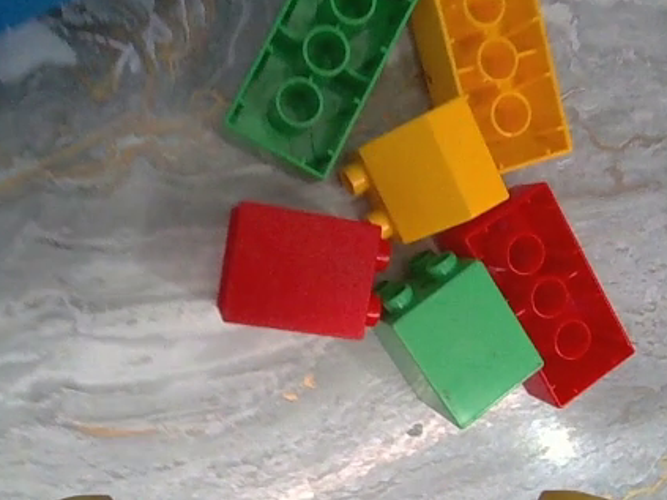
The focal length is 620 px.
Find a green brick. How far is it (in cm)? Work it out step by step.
Pixel: (458, 338)
Opposite edges: (407, 267), (498, 400)
Size in pixels = sqrt((498 - 407)**2 + (400 - 267)**2) = 161 px
Physical size ~ 4.9 cm
Depth = focal length * physical size / size in pixels = 620 * 4.9 / 161 = 18.9 cm
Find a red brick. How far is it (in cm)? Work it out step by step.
Pixel: (301, 267)
Opposite edges: (293, 332), (313, 214)
Size in pixels = sqrt((313 - 293)**2 + (332 - 214)**2) = 120 px
Physical size ~ 3.2 cm
Depth = focal length * physical size / size in pixels = 620 * 3.2 / 120 = 16.5 cm
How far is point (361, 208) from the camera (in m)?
0.197
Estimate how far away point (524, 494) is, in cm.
22.0
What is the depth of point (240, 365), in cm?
19.4
